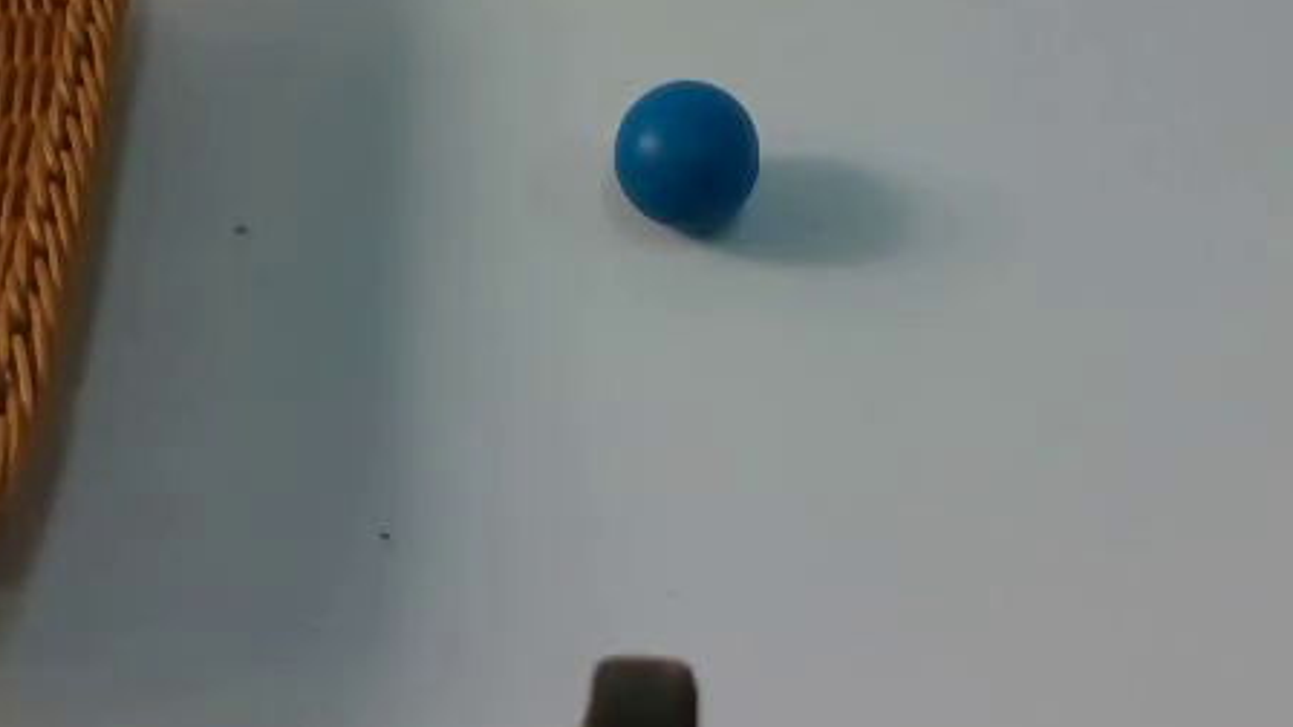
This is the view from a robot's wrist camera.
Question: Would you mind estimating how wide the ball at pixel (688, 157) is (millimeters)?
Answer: 43 mm

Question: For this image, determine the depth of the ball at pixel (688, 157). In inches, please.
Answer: 19.6 in

